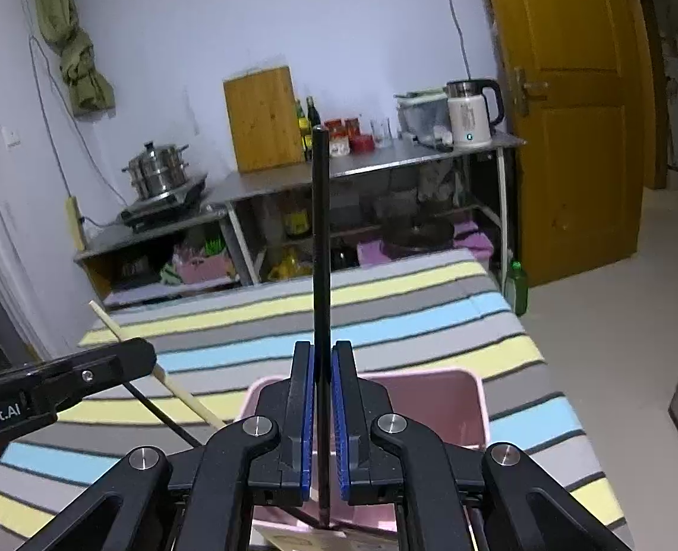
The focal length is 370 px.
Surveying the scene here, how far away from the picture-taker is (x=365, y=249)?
5.087ft

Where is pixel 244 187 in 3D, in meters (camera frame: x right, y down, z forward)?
(-0.352, -0.329, 1.313)

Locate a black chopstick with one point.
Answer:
(319, 232)

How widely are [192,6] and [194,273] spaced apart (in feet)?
4.001

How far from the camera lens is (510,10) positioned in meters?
0.991

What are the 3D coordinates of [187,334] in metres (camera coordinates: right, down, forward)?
(-0.245, 0.099, 0.556)

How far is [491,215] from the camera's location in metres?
1.422

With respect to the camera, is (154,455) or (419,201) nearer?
(154,455)

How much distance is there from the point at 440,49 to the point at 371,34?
32.0cm

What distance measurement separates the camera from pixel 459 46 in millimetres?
1359

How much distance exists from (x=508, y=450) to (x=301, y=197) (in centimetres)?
156.1

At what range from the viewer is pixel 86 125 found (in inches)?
53.49

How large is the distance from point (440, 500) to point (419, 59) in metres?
1.699

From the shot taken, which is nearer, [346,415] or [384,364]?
[346,415]

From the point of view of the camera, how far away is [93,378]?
0.404 ft

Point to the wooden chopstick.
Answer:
(113,327)

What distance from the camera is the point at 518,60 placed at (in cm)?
108.7

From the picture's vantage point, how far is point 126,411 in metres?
0.417

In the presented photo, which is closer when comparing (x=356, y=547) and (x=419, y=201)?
(x=356, y=547)

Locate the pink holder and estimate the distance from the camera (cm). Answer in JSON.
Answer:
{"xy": [446, 392], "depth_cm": 21.6}
